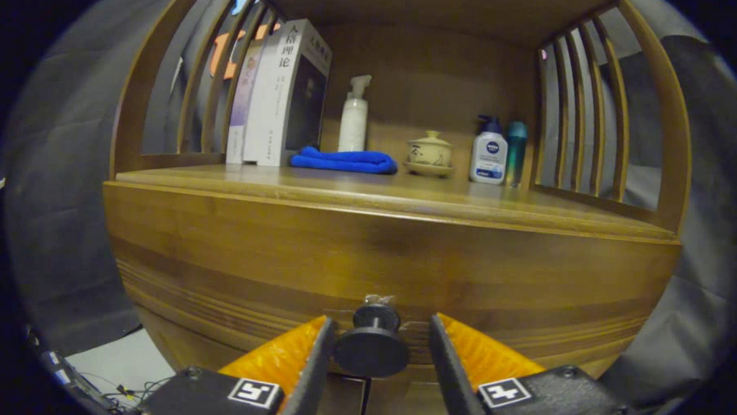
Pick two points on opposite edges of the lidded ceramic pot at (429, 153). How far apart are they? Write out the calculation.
Actual size ≈ 6.9 cm
Edge pixels: (407, 150), (451, 156)
Size in pixels = √((451 − 407)² + (156 − 150)²) = 44 px
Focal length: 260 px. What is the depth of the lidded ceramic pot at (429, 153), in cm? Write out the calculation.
Depth = focal length × actual size / size in pixels = 260 × 6.9 / 44 = 40.8 cm
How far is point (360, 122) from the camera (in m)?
0.408
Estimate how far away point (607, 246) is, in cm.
12.9
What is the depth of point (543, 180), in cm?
41.6
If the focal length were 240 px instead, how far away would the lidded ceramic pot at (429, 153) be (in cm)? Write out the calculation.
Depth = focal length × actual size / size in pixels = 240 × 6.9 / 44 = 37.6 cm
